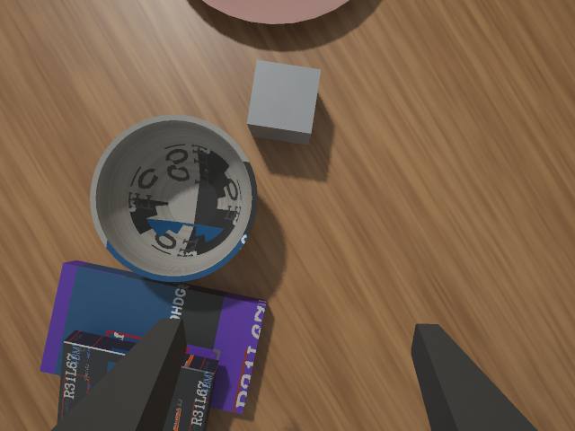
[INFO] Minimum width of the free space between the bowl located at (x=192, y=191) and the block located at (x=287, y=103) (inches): 0.5
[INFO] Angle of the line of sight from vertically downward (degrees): 1
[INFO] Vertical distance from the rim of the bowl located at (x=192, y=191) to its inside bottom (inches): 1.7
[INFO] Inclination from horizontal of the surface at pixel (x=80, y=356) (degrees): 15
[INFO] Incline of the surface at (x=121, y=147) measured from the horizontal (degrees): 79
